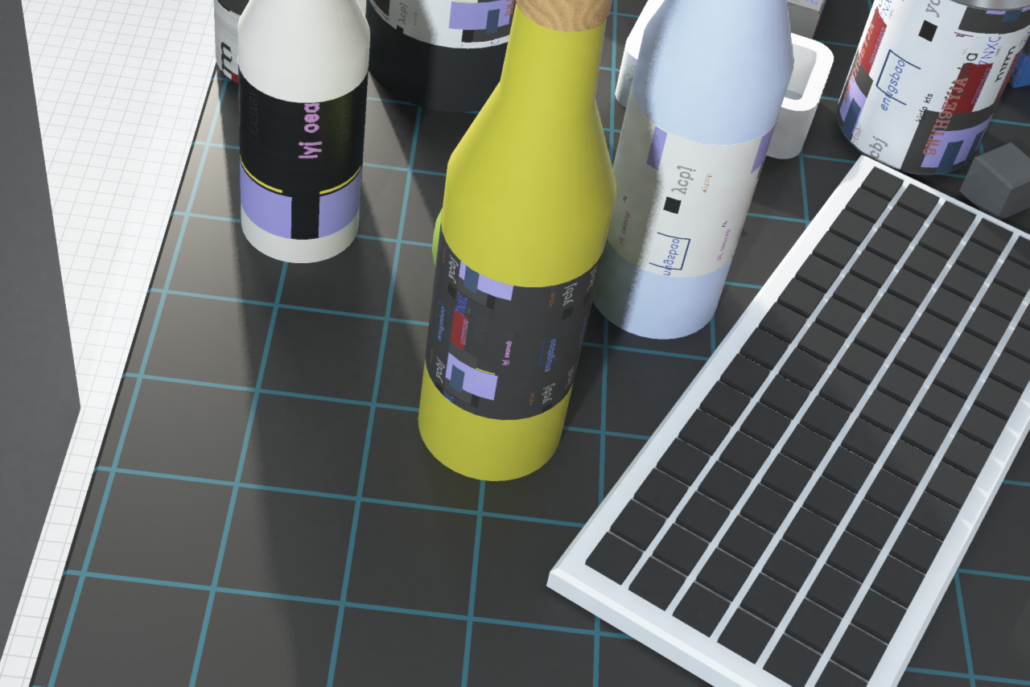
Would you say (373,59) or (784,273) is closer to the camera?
(784,273)

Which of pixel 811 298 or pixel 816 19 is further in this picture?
pixel 816 19

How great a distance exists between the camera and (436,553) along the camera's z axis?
60.0 cm

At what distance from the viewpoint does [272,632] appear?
0.569 metres

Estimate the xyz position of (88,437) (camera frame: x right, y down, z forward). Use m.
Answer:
(-0.452, 0.099, 1.643)

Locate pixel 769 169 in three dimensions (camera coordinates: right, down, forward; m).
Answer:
(0.127, -0.087, 0.772)

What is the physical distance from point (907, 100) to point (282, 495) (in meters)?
0.359

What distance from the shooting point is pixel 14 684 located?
4.752ft

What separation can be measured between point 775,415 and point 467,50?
0.236 m

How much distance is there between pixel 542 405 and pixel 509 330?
0.164 feet

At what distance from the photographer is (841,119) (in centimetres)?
79.1

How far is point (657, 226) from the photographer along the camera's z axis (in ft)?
2.095

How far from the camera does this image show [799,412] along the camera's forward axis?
651mm

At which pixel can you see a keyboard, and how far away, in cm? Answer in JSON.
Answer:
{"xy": [826, 451], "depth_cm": 63.5}

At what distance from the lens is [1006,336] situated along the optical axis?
2.280 feet

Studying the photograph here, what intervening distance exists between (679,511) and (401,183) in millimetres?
223

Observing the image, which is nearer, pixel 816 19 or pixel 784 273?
pixel 784 273

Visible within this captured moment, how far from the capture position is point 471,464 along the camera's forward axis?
62.0cm
